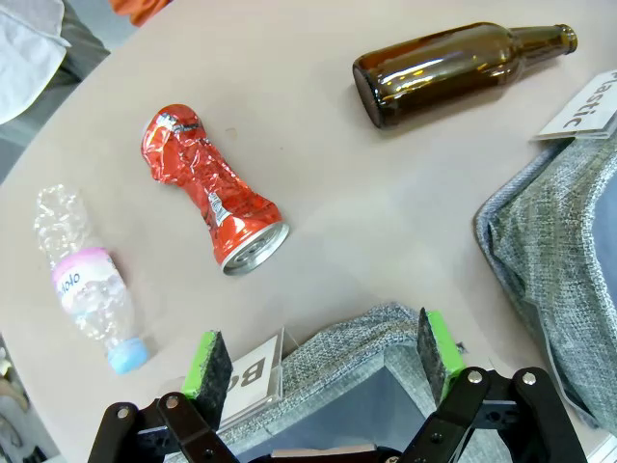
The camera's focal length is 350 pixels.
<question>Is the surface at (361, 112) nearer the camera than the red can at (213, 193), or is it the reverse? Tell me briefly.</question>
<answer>Should be the red can at (213, 193).</answer>
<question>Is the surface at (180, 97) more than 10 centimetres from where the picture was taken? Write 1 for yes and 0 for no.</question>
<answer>1</answer>
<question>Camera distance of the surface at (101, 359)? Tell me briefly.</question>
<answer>Looks like 26.7 centimetres.</answer>
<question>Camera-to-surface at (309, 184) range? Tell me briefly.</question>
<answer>Estimated at 25.1 centimetres.</answer>
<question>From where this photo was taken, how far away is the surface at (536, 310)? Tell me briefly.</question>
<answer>The surface at (536, 310) sits about 16.6 centimetres away.</answer>
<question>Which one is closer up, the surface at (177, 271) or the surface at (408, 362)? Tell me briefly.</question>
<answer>That would be the surface at (408, 362).</answer>
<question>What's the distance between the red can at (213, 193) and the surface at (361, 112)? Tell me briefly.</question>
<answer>Somewhere around 12.5 centimetres.</answer>
